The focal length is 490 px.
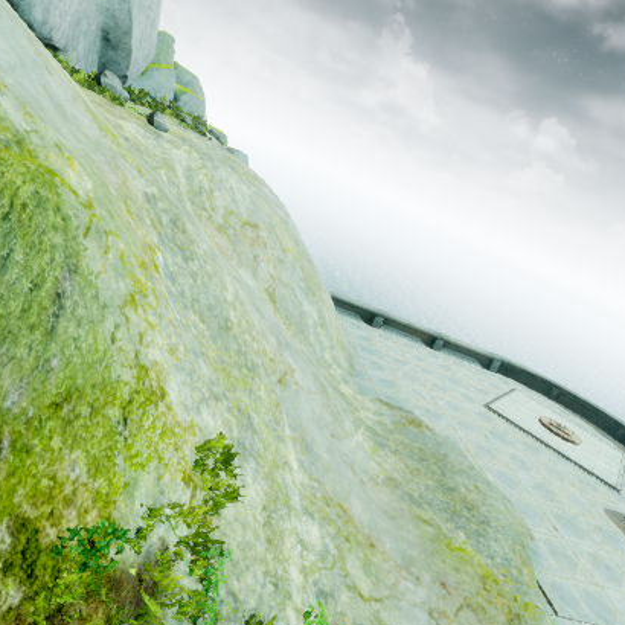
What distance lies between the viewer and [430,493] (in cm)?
1158

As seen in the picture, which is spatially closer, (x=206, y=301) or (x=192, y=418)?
(x=192, y=418)

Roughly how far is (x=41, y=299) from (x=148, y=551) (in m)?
2.98

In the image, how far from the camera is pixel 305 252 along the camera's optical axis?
795 inches

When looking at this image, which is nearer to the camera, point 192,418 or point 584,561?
point 192,418

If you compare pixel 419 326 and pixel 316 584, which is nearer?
pixel 316 584

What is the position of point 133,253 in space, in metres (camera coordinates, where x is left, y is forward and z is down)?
(2.33, 6.43, -0.77)

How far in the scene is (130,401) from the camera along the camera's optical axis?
18.6 feet

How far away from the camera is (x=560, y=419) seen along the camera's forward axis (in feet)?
77.0

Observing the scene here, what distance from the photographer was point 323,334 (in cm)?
1740

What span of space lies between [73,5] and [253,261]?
30.9ft

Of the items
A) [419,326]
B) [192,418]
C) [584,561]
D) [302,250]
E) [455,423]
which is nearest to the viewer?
[192,418]

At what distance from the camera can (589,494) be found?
55.1 ft

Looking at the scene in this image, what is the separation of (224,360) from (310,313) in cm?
895

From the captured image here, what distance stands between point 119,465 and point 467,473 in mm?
10516

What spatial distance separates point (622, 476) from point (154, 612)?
21.1 meters

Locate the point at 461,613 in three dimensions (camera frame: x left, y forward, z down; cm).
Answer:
(-256, 835, 514)

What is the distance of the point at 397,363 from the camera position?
845 inches

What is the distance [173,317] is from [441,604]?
6.59m

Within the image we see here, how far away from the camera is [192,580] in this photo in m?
5.84

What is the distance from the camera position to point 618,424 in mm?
24698

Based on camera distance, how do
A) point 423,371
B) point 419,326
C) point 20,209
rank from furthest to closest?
point 419,326
point 423,371
point 20,209

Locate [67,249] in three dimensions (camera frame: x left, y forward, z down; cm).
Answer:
(258, 524, -67)
